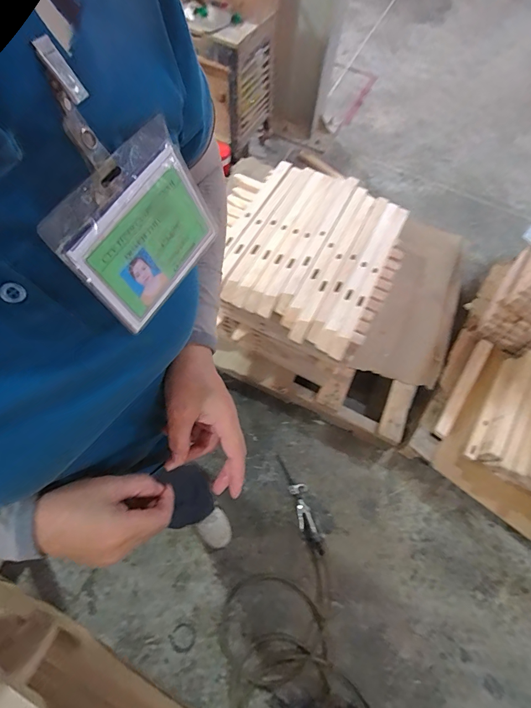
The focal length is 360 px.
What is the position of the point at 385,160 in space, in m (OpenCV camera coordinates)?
(0.665, -1.077, 2.026)

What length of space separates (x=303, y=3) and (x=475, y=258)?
1396mm

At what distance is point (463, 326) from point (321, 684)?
125.8 cm

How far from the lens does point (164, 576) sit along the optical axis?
1.107 metres

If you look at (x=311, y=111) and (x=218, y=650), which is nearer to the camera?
(x=218, y=650)

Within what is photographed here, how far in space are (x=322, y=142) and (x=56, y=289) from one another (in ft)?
7.204

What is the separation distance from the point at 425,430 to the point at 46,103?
1337mm

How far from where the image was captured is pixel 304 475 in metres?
1.247

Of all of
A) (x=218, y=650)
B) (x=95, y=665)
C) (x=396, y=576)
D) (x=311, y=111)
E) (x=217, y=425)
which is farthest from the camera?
(x=311, y=111)

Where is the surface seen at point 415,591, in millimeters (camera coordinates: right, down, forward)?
(462, 729, 1121)

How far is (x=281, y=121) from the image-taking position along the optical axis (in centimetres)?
199.1

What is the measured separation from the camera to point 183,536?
1140 millimetres

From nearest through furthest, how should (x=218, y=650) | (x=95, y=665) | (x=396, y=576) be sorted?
(x=95, y=665) → (x=218, y=650) → (x=396, y=576)

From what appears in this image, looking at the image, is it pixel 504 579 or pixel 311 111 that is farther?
pixel 311 111

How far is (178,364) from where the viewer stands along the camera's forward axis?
32.9 centimetres

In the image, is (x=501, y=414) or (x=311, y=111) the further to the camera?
(x=311, y=111)

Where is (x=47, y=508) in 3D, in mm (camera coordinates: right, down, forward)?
(-166, 117, 277)

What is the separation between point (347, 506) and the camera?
121.2 cm

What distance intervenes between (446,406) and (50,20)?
139.2 cm

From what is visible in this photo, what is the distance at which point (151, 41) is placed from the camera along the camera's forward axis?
198 millimetres

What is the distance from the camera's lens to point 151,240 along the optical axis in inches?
8.74

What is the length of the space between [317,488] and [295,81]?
1.957 metres

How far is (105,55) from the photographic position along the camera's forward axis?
17.9 cm
